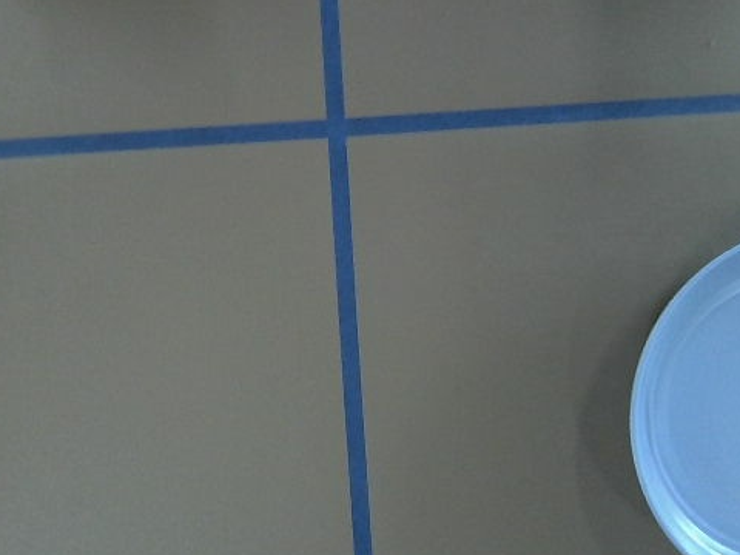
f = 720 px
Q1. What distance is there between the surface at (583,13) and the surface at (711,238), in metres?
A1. approx 0.141 m

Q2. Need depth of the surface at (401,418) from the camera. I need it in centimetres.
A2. Maybe 39.1 cm.

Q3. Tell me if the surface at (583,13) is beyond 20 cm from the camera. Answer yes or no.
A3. Yes

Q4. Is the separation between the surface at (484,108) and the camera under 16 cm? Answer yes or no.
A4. No

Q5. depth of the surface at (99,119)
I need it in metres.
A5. Somewhere near 0.376 m.

